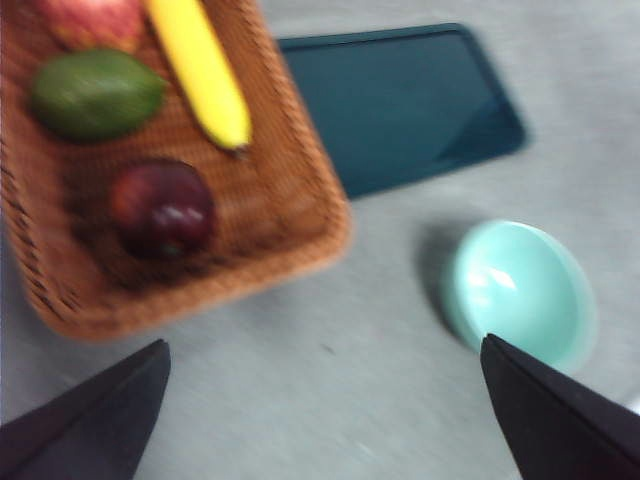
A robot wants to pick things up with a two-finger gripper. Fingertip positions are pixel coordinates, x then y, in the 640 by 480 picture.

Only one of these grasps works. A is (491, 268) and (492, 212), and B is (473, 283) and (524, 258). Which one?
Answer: A

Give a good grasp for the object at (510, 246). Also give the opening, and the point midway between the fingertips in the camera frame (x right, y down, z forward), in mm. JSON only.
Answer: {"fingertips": [[497, 268], [505, 216]], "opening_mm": 53, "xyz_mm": [155, 1, 407]}

